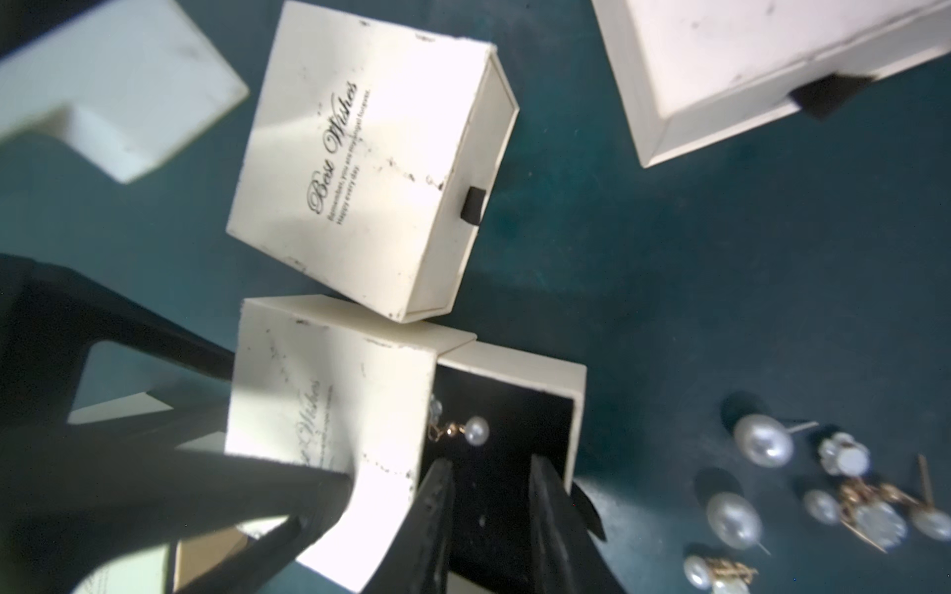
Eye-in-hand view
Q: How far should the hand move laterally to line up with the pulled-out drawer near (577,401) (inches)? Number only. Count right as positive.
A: 1.0
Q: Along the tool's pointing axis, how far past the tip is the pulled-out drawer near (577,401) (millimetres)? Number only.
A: 6
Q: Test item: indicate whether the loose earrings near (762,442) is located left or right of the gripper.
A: right
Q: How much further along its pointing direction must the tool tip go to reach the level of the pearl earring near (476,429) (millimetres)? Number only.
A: 7
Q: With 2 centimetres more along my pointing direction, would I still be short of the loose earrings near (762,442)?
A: no
